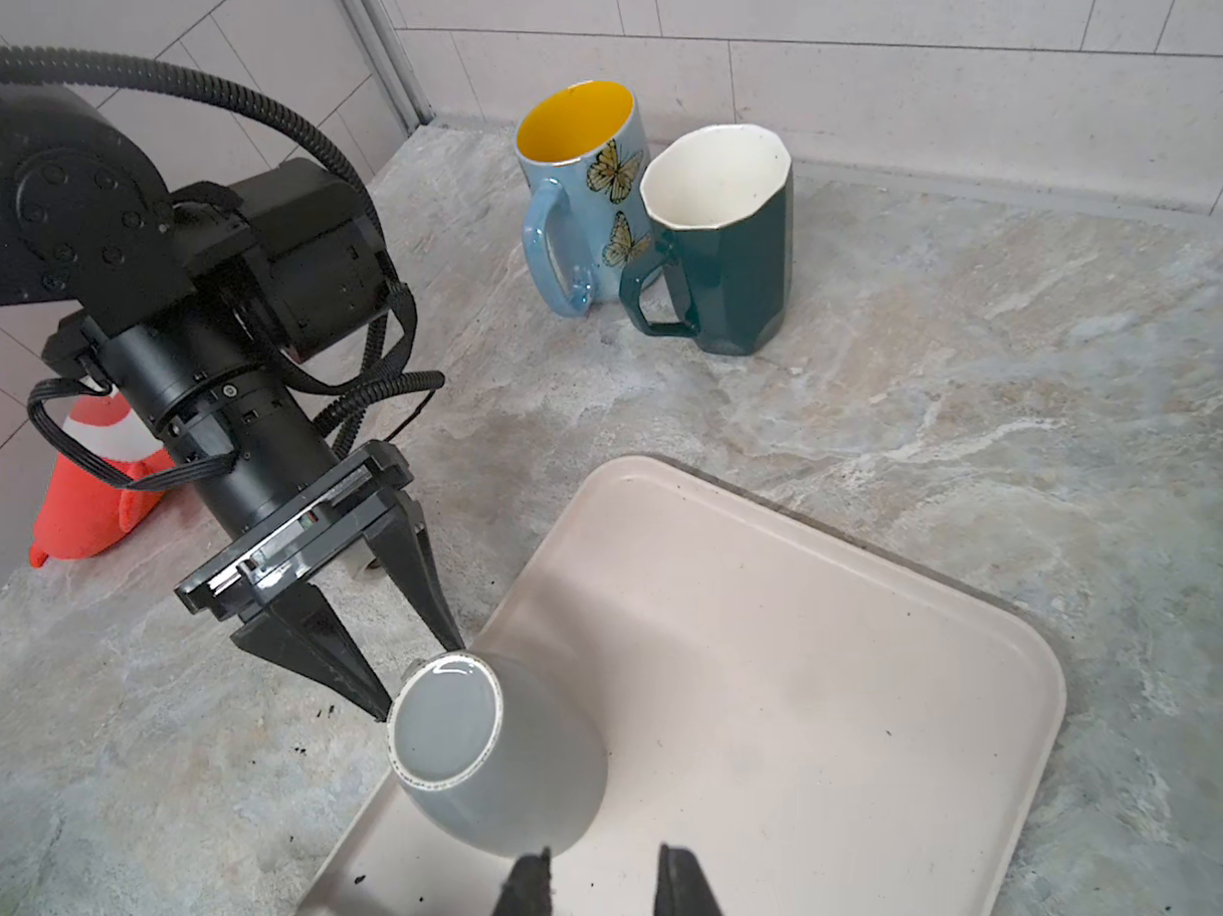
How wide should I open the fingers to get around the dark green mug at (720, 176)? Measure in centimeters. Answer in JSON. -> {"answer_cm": 8.4}
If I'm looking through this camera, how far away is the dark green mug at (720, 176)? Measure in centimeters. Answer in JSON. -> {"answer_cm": 41.1}
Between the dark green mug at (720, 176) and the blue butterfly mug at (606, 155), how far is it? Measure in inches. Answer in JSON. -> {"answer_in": 2.9}
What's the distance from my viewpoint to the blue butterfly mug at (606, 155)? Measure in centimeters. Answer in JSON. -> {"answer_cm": 42.5}
